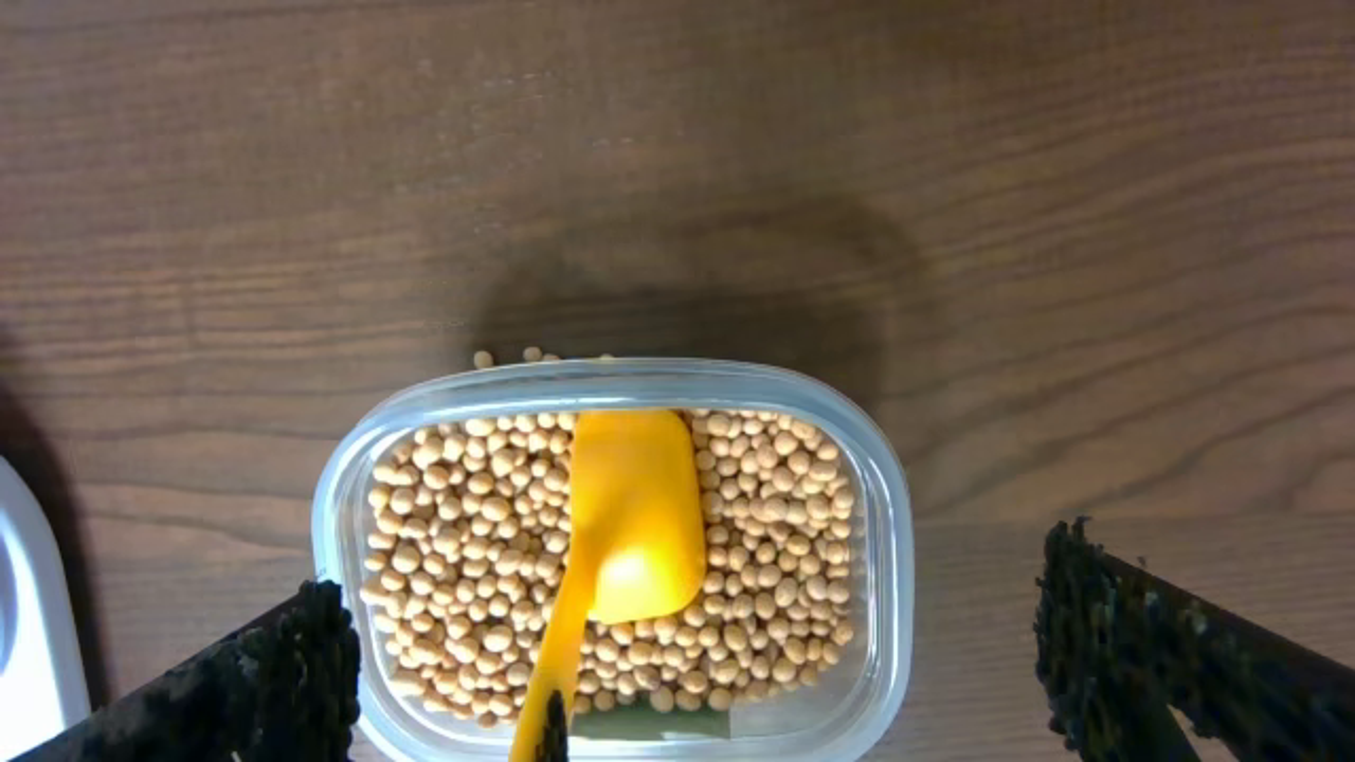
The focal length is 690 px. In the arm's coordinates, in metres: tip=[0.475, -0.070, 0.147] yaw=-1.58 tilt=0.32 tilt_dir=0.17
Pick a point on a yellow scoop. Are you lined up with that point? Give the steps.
Yellow scoop: at (638, 530)
Going straight down, the gripper lands at: (693, 457)
Error right in the image ≈ -0.014 m
Error up in the image ≈ -0.016 m
Image right, in the arm's axes = (cos(yaw), sin(yaw)) = (cos(-1.58), sin(-1.58)) = (-0.009, -1.000)
Image up, in the arm's axes = (-sin(yaw), cos(yaw)) = (1.000, -0.009)
Move = error right × image right + error up × image up = -0.014 × (-0.009, -1.000) + (-0.016) × (1.000, -0.009) = (-0.016, 0.014) m
Goal = tip + move = (0.475, -0.070) + (-0.016, 0.014) = (0.459, -0.056) m
Length of the move = √((-0.016)² + 0.014²) = 0.021 m
Lined up (within 0.02 m)? 0.021 ≥ 0.02, so no
